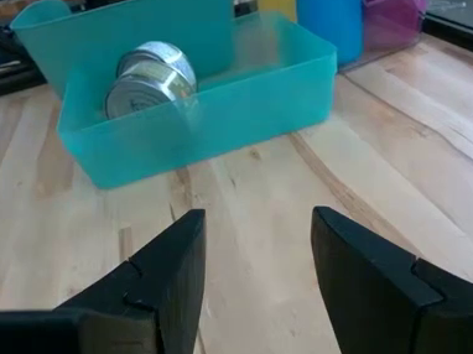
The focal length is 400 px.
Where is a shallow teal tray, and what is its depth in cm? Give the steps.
Position in the image: (264, 98)
Opposite edges: (61, 137), (335, 53)
Size in the image = √((335 - 61)² + (137 - 53)²) = 287 px
Physical size ≈ 23.9 cm
Depth = focal length × physical size / size in the image = 400 × 23.9 / 287 = 33.3 cm
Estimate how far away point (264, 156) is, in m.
0.361
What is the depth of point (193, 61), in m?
0.516
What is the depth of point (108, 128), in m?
0.327
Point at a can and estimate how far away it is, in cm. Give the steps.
Position in the image: (151, 84)
Opposite edges: (106, 94), (181, 73)
Size in the image = √((181 - 106)² + (94 - 73)²) = 78 px
Physical size ≈ 7.2 cm
Depth = focal length × physical size / size in the image = 400 × 7.2 / 78 = 36.9 cm
